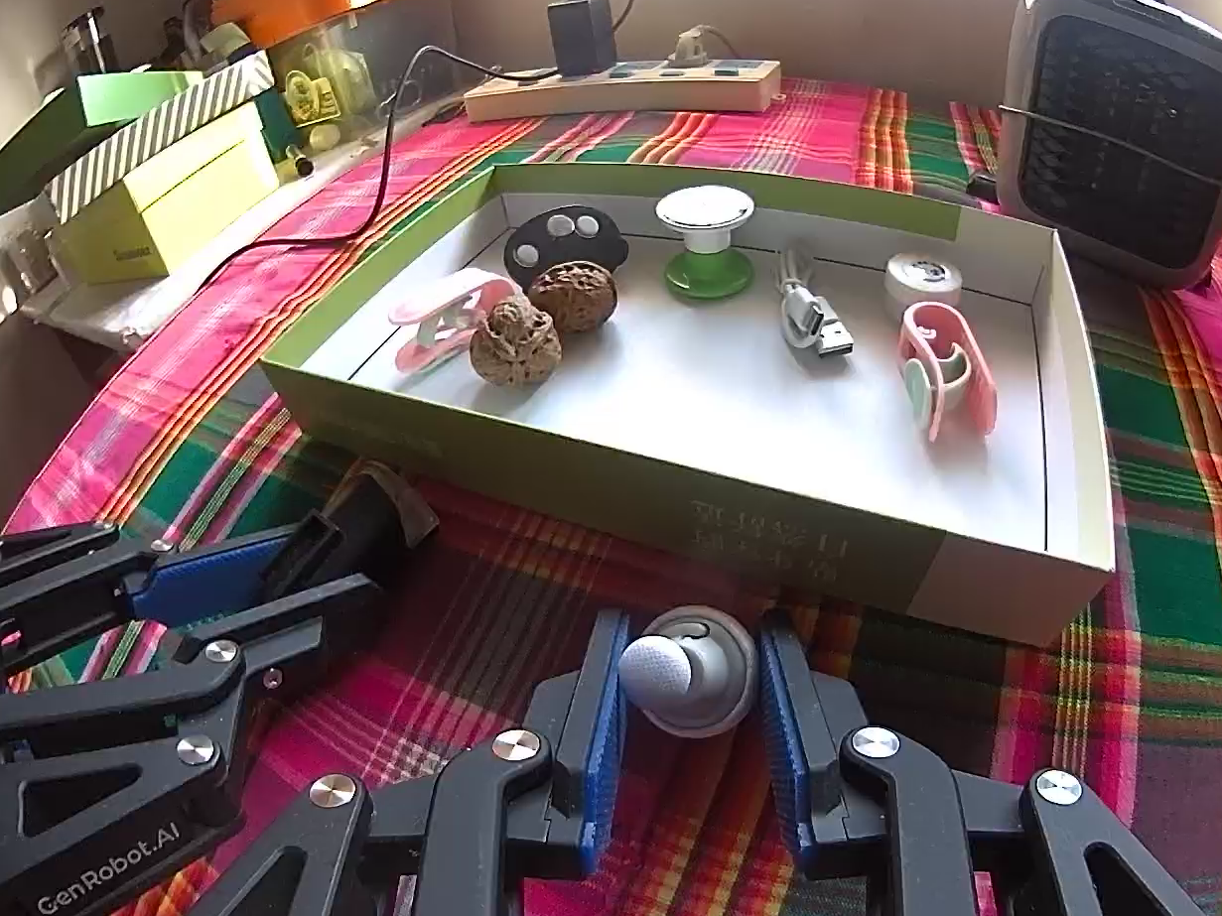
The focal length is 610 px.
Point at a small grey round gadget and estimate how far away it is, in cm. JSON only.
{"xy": [688, 670], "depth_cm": 9.7}
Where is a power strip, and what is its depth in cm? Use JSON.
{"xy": [638, 83], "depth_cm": 38.1}
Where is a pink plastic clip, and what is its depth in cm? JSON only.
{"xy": [451, 308], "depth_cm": 19.5}
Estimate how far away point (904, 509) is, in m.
0.15
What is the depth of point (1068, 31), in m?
0.16
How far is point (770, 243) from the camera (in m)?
0.23
